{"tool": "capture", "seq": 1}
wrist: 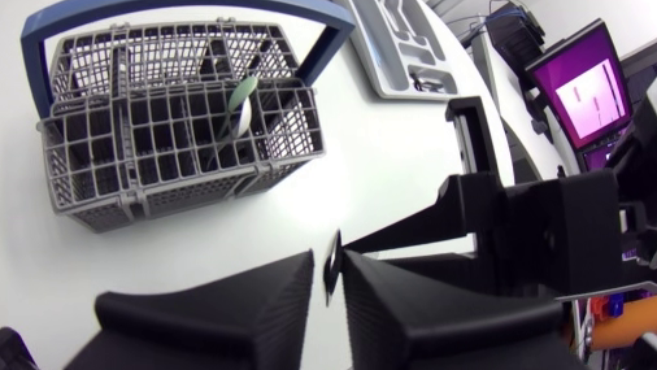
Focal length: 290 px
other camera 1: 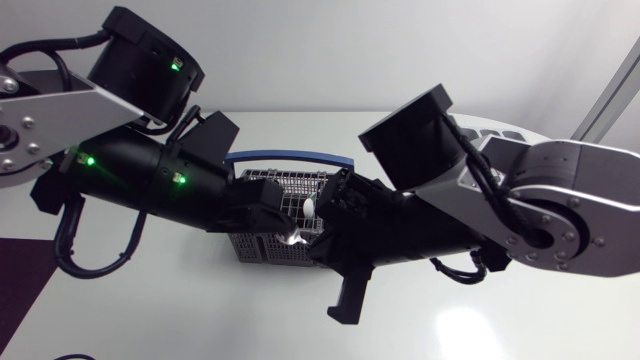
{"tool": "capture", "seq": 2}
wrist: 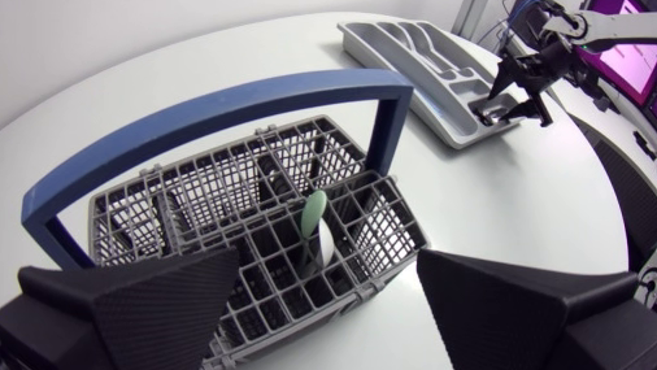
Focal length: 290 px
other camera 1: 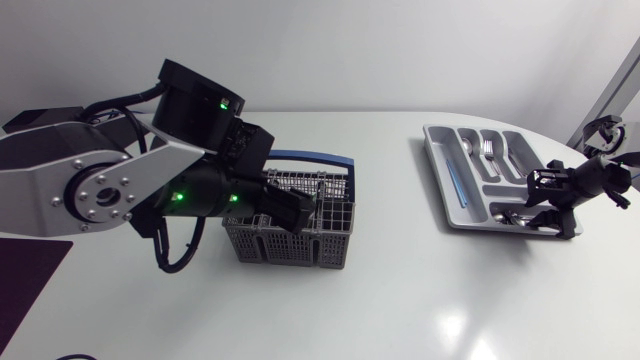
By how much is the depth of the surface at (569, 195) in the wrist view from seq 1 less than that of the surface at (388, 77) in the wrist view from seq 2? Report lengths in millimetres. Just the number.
67
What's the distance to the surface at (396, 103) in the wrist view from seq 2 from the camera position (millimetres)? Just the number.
159
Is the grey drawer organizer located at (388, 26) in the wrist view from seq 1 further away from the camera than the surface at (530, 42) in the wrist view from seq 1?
No
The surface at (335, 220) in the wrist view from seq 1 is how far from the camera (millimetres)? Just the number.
377
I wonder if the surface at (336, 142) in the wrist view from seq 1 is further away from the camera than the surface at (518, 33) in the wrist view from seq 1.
No
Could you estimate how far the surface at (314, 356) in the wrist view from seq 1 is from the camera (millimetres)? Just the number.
306
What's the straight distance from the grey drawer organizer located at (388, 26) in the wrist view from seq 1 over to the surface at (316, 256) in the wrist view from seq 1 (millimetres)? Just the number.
450
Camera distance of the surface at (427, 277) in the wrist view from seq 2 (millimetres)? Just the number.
102
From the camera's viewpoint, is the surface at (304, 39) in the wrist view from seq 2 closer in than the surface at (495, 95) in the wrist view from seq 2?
No
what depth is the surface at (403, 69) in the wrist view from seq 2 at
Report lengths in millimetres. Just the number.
543
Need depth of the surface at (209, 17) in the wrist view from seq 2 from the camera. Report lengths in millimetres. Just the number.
556
